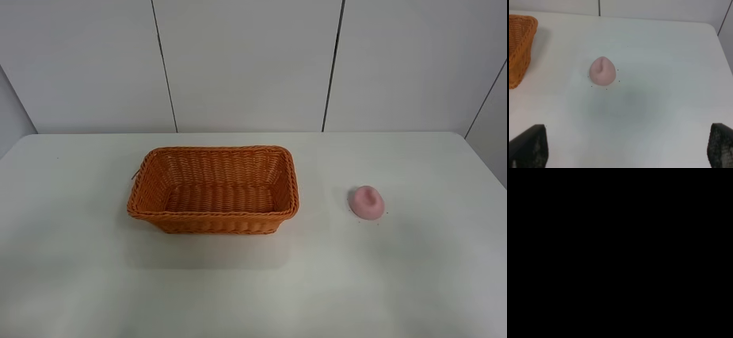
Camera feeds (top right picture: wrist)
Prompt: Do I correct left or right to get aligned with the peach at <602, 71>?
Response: left

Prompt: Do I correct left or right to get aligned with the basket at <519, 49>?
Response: left

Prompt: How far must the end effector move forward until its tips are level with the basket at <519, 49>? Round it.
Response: 34 cm

